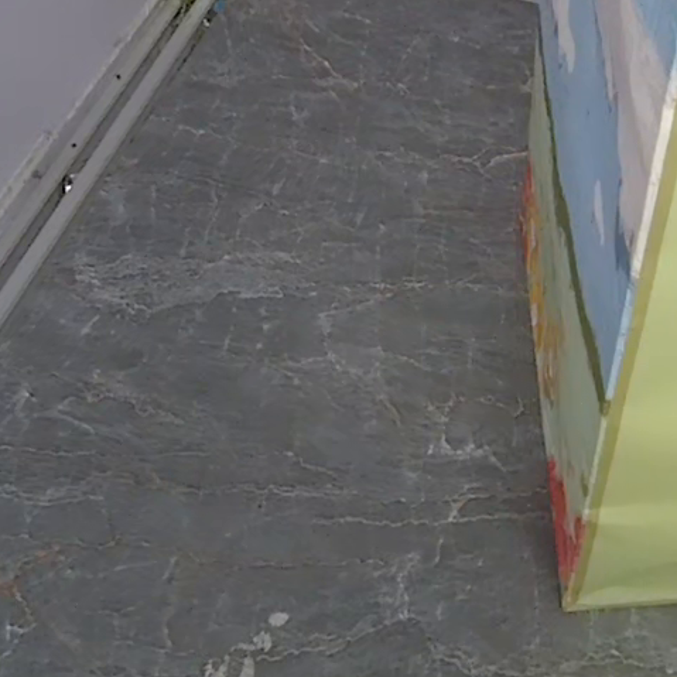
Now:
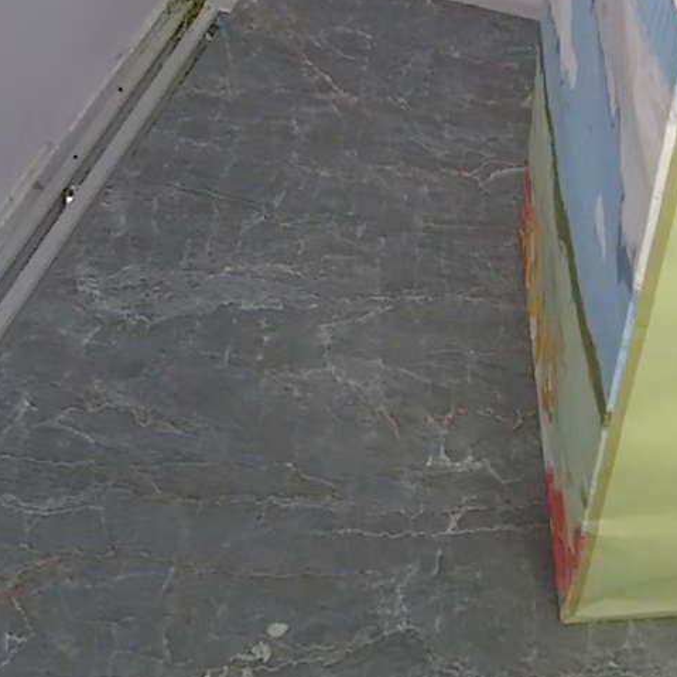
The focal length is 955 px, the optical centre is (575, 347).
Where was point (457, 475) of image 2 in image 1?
[458, 463]
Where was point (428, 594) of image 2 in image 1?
[430, 582]
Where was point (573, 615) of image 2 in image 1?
[575, 603]
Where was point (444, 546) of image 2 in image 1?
[445, 534]
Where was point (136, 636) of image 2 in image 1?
[137, 626]
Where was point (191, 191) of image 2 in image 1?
[189, 179]
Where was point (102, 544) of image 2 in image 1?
[102, 535]
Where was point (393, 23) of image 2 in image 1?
[392, 7]
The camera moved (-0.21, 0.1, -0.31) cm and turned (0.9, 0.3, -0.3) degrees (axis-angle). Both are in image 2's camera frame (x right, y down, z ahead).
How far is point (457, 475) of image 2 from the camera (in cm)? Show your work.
In image 1: (458, 463)
Lens distortion: small, but non-square pixels can throw off triangulation
Estimated depth ≈ 42.3 cm
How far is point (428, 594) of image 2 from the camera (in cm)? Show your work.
In image 1: (430, 582)
Lens distortion: small, but non-square pixels can throw off triangulation
Estimated depth ≈ 39.1 cm
